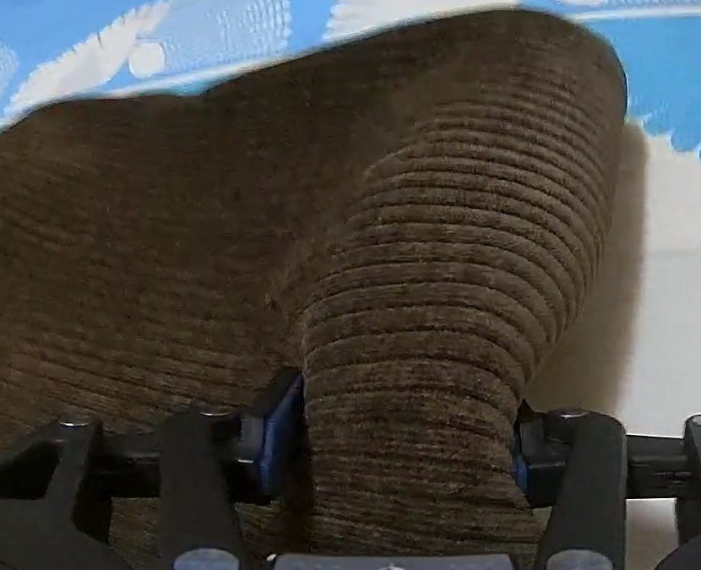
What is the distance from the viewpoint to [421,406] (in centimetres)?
11.7

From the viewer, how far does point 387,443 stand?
11.8cm

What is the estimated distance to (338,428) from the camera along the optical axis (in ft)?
0.401

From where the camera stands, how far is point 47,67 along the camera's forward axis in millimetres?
523

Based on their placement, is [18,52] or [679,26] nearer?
[679,26]

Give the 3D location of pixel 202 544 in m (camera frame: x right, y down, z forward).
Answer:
(-0.017, 0.029, 0.065)

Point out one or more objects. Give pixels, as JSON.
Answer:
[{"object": "pants", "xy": [147, 216]}]

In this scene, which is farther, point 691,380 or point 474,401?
point 691,380

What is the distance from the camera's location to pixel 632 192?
0.236m

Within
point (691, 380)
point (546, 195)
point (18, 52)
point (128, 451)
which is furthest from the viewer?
point (18, 52)

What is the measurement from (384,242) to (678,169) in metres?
0.165

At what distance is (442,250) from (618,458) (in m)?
0.062

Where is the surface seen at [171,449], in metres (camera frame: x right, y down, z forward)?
(-0.026, 0.024, 0.089)

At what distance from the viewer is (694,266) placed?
0.206 meters

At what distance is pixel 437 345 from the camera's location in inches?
4.78

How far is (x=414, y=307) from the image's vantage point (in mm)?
127

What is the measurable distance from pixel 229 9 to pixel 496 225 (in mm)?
408
